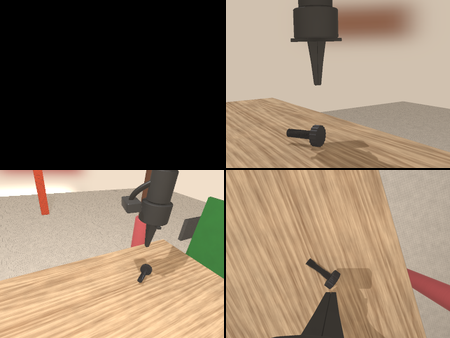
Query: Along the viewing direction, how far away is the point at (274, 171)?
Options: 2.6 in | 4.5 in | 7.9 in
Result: 7.9 in
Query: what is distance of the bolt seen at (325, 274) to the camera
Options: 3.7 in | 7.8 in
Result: 7.8 in
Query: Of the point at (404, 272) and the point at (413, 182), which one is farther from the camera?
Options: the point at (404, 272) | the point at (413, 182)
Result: the point at (413, 182)
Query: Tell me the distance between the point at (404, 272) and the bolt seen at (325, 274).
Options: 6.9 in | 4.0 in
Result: 6.9 in
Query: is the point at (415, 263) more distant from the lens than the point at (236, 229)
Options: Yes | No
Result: Yes
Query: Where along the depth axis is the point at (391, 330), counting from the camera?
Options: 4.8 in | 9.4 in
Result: 9.4 in
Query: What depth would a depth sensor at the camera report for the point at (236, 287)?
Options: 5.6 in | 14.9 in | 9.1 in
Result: 9.1 in
